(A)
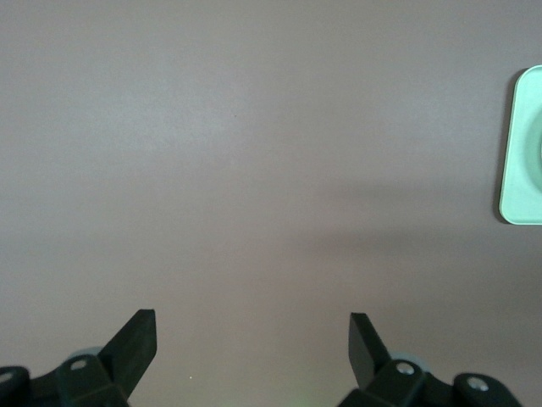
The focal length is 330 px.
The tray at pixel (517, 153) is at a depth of 558 mm.
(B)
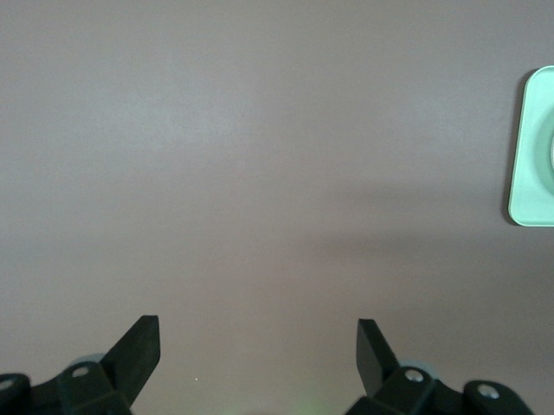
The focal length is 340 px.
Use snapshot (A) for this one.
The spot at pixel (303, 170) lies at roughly 577 mm from the camera.
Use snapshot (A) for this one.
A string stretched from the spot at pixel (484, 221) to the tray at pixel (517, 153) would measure 128 mm.
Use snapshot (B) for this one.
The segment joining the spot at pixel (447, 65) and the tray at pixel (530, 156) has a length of 211 mm.
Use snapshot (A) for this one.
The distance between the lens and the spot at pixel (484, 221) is 587 mm.
